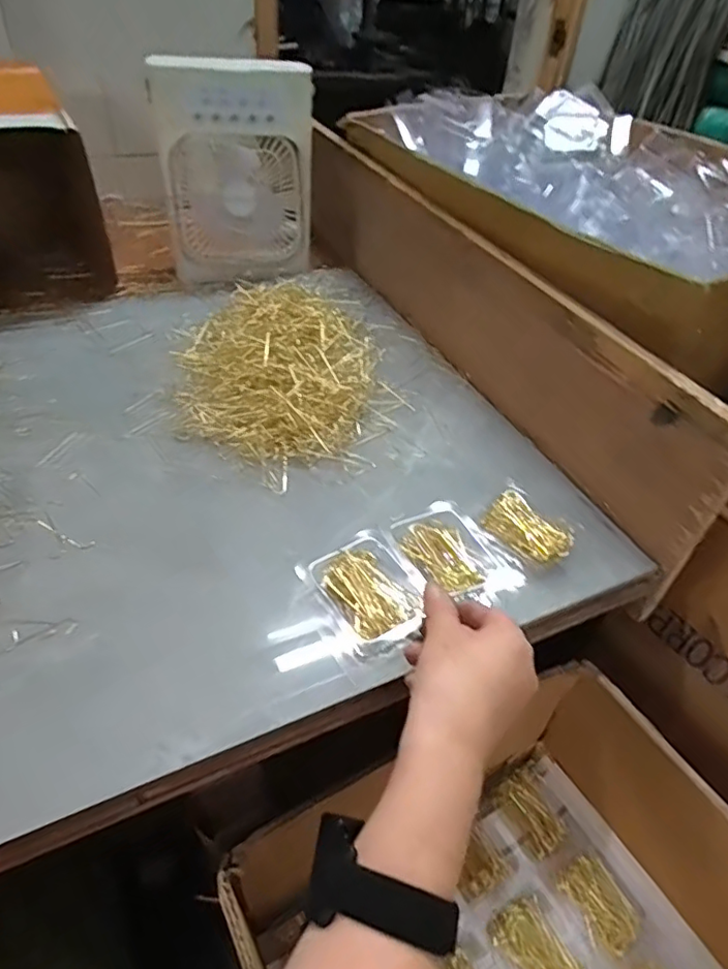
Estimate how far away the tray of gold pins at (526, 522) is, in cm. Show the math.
Opposite edges: (491, 502), (562, 559)
Physical span ≈ 7.3 cm
Apparent span = √((562 - 491)² + (559 - 502)²) = 91 px
Focal length ≈ 600 px
Depth = focal length × physical span / apparent span = 600 × 7.3 / 91 = 48.1 cm
